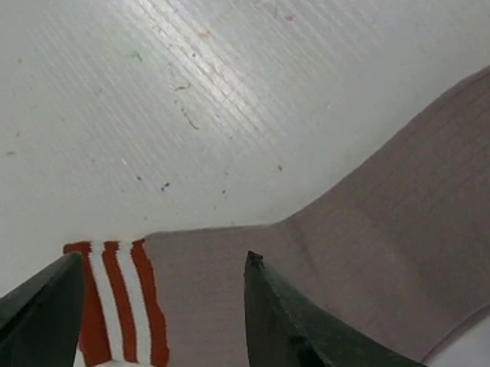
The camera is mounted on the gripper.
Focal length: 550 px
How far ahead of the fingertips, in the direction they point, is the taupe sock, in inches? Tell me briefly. Something like 2.1 inches.
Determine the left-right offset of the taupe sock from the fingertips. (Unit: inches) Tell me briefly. My estimate is 4.8 inches to the right.
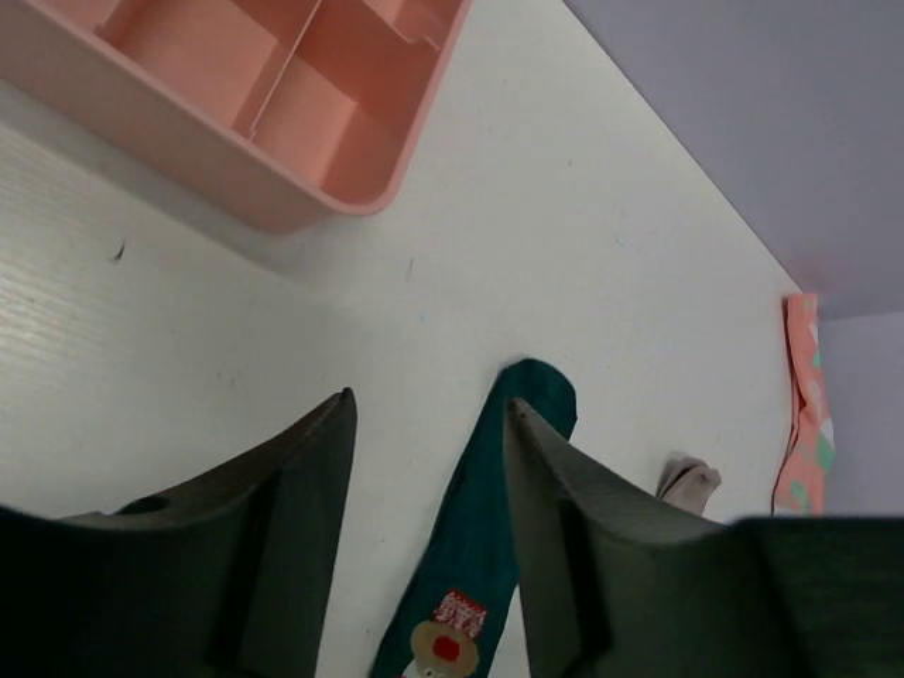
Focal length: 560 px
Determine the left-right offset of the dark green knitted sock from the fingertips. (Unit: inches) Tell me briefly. My estimate is 0.1 inches to the right.
